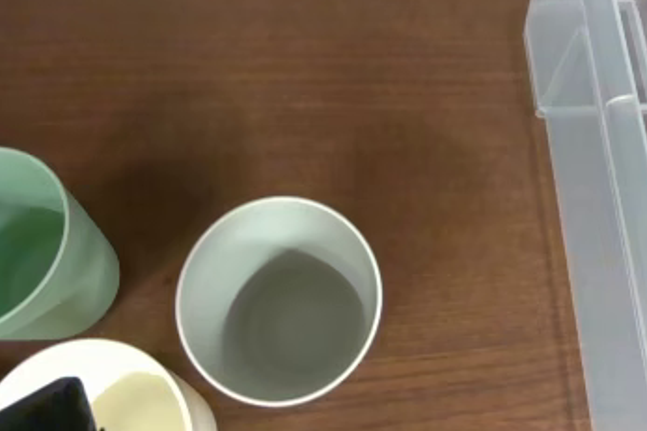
Measured from the fingertips, the white cup located at (x=278, y=291) is twenty-two centimetres away.
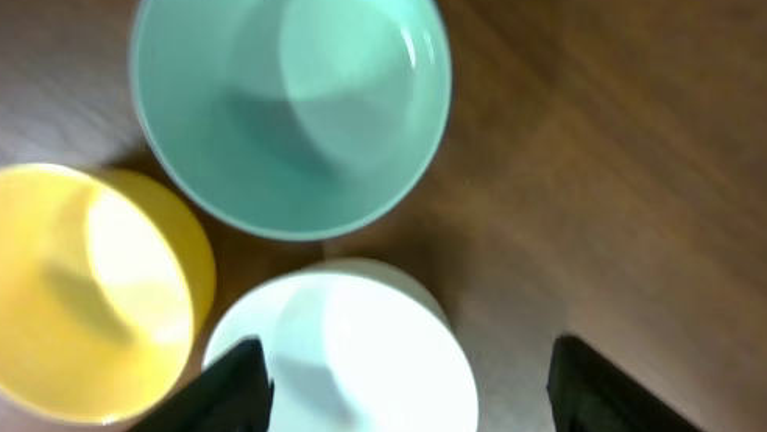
Measured from the fingertips, the yellow bowl located at (x=72, y=286) is twenty-five centimetres away.
